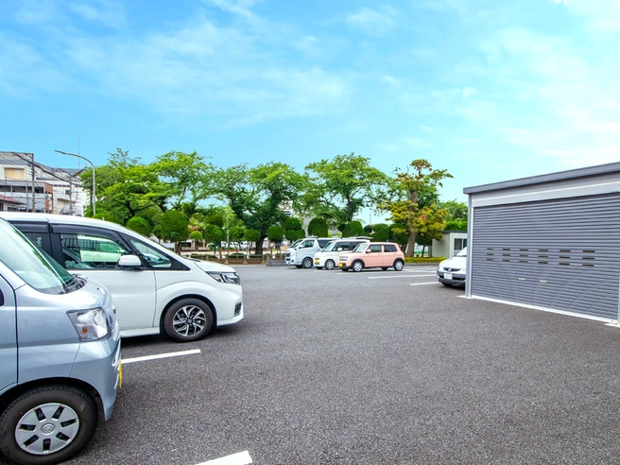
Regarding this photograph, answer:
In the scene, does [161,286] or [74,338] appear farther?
[161,286]

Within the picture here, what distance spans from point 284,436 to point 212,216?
87.3ft

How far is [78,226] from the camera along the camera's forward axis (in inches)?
195

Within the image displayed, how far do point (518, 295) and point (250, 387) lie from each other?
24.9 ft

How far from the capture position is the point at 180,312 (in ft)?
17.4

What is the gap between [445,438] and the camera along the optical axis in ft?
9.53

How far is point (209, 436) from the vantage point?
2.90 m

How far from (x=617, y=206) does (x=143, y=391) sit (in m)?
8.33

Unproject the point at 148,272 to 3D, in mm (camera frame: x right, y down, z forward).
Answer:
(-2113, 526, 5098)

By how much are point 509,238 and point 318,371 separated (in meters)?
7.11

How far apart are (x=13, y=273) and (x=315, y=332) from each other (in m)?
4.41

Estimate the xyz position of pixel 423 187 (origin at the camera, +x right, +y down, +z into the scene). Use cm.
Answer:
(827, -327, 2861)

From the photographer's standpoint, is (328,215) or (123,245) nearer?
(123,245)

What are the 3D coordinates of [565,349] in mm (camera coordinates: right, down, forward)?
(3486, 1592, 5397)

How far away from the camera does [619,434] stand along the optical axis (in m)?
3.02

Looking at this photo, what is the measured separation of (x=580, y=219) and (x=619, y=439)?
6.15m

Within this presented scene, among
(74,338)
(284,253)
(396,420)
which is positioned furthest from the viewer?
(284,253)

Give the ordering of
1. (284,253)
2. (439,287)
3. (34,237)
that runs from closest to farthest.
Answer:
(34,237)
(439,287)
(284,253)

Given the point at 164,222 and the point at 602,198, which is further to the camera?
the point at 164,222

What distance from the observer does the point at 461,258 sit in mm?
12503

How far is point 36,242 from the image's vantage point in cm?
465

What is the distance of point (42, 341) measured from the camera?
2382 millimetres

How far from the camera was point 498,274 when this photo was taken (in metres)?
9.69
